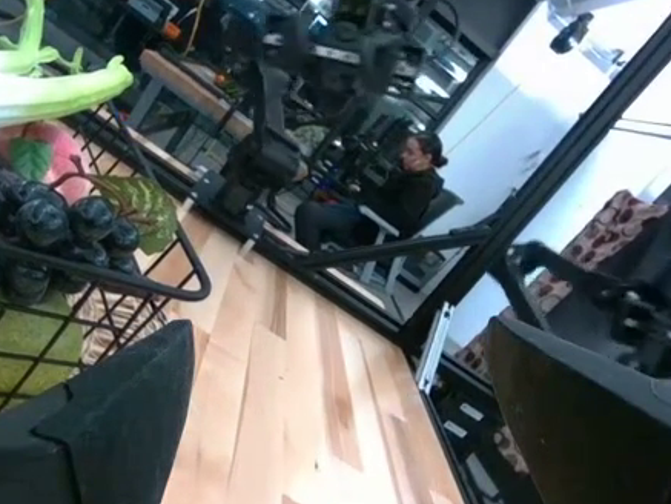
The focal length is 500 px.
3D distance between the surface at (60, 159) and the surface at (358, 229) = 2798mm.
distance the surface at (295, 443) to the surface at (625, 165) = 3559mm.
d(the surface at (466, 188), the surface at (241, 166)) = 3260mm.
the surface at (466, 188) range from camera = 3766mm.
